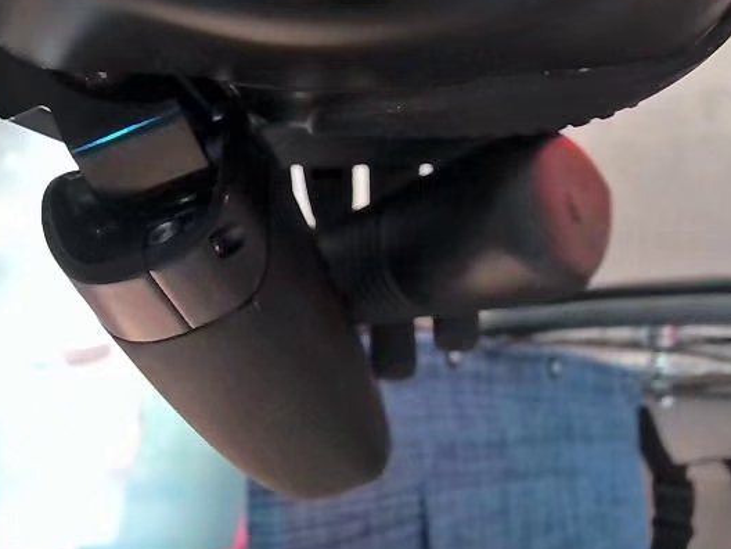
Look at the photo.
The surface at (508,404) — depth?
264 mm.
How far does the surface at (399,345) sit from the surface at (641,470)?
348 mm.
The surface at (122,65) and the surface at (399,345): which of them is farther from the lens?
The surface at (399,345).
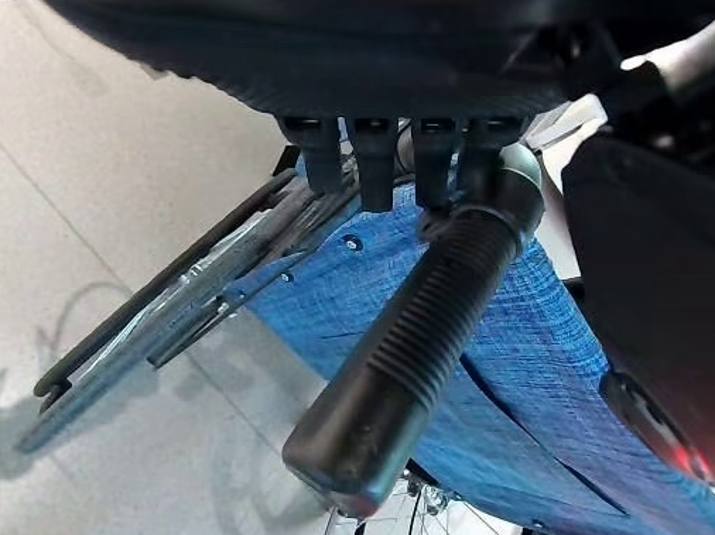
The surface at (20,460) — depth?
545 mm.
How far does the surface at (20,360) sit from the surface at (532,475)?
598 mm.
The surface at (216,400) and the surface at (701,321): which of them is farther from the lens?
The surface at (216,400).
